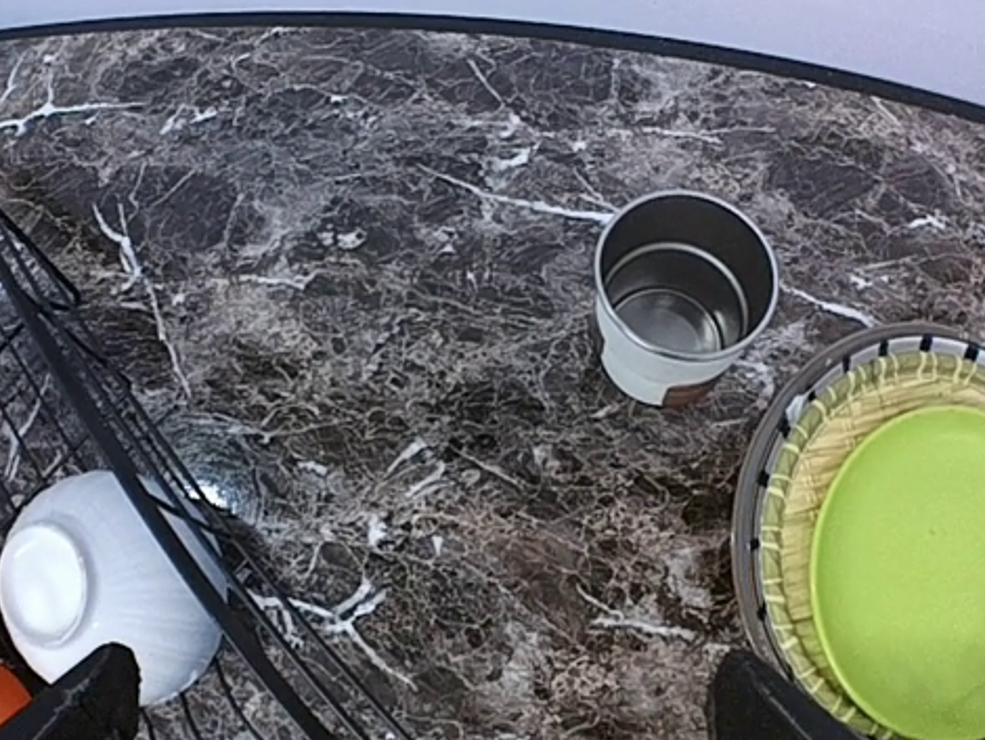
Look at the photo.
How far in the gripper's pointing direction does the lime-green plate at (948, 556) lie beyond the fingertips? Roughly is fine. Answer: 5 inches
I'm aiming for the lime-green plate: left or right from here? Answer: right
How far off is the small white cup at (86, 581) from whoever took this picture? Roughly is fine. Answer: 10 inches
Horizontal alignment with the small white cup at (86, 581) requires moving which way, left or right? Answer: left
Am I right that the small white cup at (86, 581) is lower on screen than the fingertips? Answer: no
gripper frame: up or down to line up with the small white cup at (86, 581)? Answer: down
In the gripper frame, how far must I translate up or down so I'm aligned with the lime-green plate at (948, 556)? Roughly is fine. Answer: down 4 inches
